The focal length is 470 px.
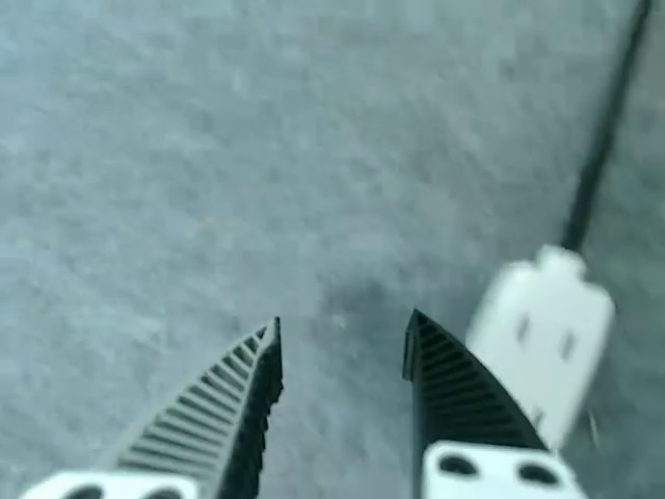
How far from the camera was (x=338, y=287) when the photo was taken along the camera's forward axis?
0.156 meters

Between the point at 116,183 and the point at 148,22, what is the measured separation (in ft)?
0.209

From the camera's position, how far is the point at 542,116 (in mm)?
154

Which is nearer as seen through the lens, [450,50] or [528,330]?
[528,330]

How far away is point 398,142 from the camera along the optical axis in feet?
0.524

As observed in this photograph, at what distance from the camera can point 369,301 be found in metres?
0.154

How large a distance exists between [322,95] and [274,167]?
31 millimetres

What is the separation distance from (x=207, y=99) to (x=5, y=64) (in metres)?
0.088

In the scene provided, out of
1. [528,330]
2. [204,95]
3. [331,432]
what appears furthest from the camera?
[204,95]

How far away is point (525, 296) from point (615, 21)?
0.331 feet

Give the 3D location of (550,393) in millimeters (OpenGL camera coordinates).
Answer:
(59, -38, -125)

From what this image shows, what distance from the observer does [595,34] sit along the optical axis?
155 mm

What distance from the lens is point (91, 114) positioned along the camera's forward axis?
0.582 feet

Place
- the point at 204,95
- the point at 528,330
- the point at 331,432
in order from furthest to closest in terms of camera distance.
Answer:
the point at 204,95
the point at 331,432
the point at 528,330

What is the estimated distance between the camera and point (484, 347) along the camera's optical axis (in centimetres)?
13.0

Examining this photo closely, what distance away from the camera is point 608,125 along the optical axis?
0.150 metres

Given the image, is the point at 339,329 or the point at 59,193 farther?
the point at 59,193

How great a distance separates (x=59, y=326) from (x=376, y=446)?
0.118 m

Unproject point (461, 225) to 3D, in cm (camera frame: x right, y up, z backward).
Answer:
(4.3, 0.8, -15.3)

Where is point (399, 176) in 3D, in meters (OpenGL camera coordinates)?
(0.023, 0.025, -0.158)

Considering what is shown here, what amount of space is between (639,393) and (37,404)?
198 mm

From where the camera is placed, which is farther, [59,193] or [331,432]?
[59,193]

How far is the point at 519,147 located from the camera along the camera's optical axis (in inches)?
6.05
